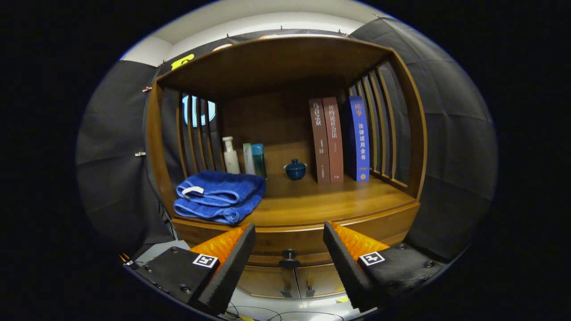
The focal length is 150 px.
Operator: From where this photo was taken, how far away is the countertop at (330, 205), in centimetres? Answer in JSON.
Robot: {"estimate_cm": 26.8}
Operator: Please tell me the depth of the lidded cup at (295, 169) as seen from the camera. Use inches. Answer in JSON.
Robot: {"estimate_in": 16.7}
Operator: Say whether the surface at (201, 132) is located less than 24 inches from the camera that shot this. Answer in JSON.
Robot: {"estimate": true}
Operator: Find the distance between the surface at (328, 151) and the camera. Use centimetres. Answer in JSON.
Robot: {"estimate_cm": 37.5}
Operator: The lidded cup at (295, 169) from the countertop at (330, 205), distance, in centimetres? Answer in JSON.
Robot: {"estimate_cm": 18.5}
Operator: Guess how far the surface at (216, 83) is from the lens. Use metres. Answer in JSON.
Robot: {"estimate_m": 0.314}
